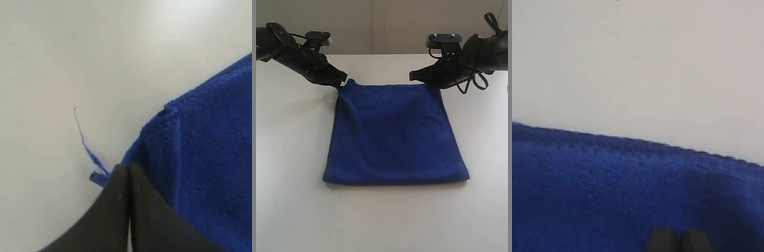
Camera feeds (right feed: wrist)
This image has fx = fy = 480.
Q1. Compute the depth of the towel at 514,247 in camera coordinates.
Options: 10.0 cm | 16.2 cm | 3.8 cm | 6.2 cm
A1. 16.2 cm

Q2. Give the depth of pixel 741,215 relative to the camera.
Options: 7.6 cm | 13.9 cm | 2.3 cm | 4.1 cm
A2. 13.9 cm

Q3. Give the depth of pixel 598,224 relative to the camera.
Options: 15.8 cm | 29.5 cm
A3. 15.8 cm

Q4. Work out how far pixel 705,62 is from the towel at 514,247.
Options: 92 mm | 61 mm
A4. 92 mm

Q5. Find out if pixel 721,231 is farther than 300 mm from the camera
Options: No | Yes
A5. No

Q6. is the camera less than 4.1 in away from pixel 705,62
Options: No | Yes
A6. No

